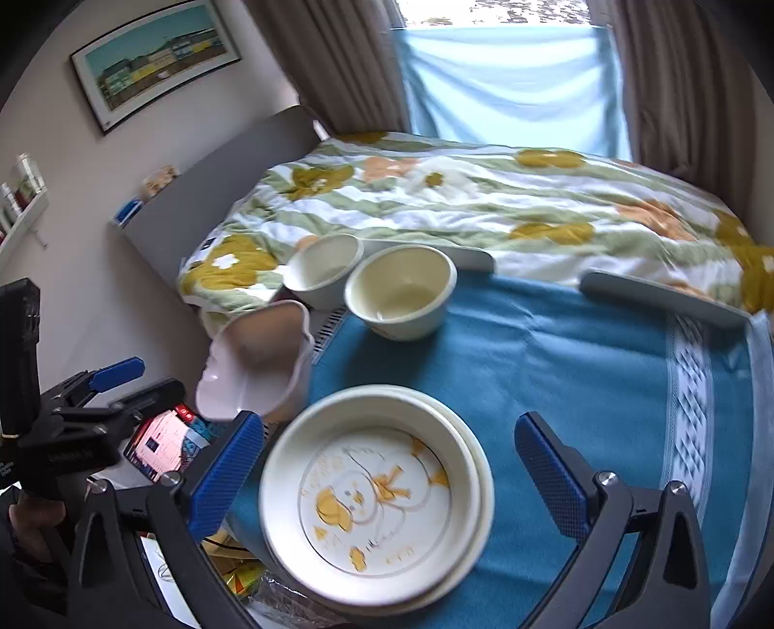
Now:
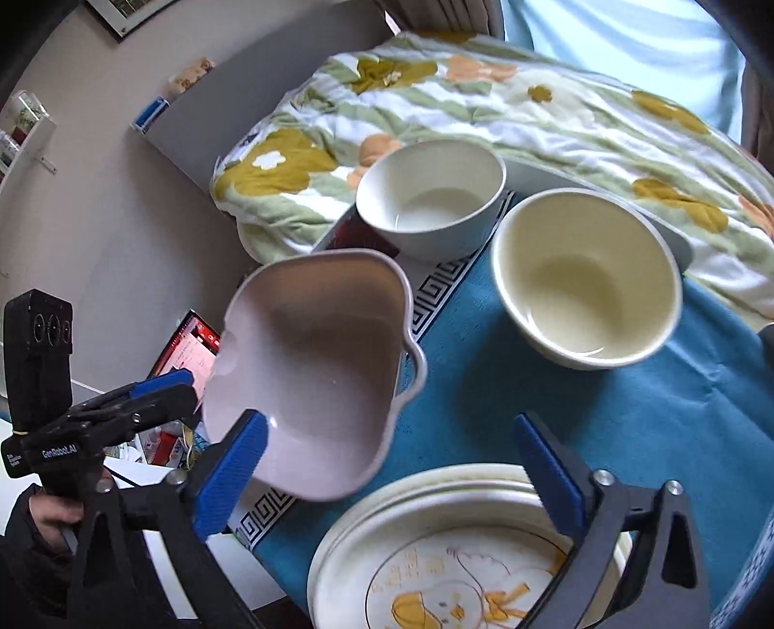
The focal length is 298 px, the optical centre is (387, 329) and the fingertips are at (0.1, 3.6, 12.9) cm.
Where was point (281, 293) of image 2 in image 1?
[243, 334]
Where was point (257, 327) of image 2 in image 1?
[230, 358]
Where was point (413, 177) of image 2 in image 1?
[318, 261]
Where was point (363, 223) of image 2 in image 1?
[288, 291]
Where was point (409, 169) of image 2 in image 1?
[315, 255]
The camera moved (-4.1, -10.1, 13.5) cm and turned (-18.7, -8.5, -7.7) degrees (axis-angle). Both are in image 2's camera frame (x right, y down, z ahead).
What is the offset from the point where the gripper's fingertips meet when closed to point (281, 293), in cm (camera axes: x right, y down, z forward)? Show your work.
Same point in image 1: (243, 334)
Lens distortion: small
Without the rotation = (243, 334) rotated by (18.7, 8.5, 7.7) degrees = (295, 220)
Parallax in y = 220 − 293 = -73 px
Pixels from centre = 220 − 329 = -109 px
Depth = (focal length × move down − pixels from centre × move ahead) / parallax = (298 × (-10.1) − (-109) × 13.5) / (-73) = (-3009.8 − (-1471.5)) / (-73) = -1538.3 / (-73) = 21.1 cm
Right of the camera ≈ -7.9 cm
Down from the camera ≈ -2.7 cm
Offset = (right, down, depth) − fingertips = (-7.9, -2.7, 21.1) − (0.1, 3.6, 12.9) = (-8.0, -6.3, 8.2) cm
Is that point where the fingertips would close? no
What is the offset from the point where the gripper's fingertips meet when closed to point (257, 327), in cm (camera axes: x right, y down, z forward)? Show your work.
Same point in image 1: (230, 358)
Lens distortion: noticeable, but triangulation still works here
Without the rotation = (230, 358) rotated by (18.7, 8.5, 7.7) degrees = (283, 243)
Parallax in y = 243 − 327 = -84 px
Pixels from centre = 243 − 329 = -86 px
Depth = (focal length × move down − pixels from centre × move ahead) / parallax = (298 × (-10.1) − (-86) × 13.5) / (-84) = (-3009.8 − (-1161)) / (-84) = -1848.8 / (-84) = 22.0 cm
Right of the camera ≈ -10.3 cm
Down from the camera ≈ -0.2 cm
Offset = (right, down, depth) − fingertips = (-10.3, -0.2, 22.0) − (0.1, 3.6, 12.9) = (-10.4, -3.8, 9.1) cm
Is that point where the fingertips would close? no
